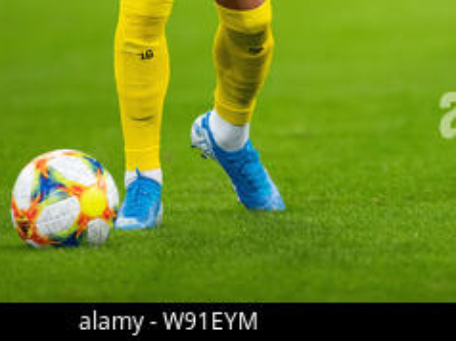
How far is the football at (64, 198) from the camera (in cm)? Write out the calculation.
Endpoints: (9, 200), (119, 200)
Physical size: about 29.0 cm
Size in the image = 119 - 9 = 110 px
Focal length: about 3340 px
Distance from the camera = focal length * physical size / size in the image = 3340 * 29.0 / 110 = 880.5 cm
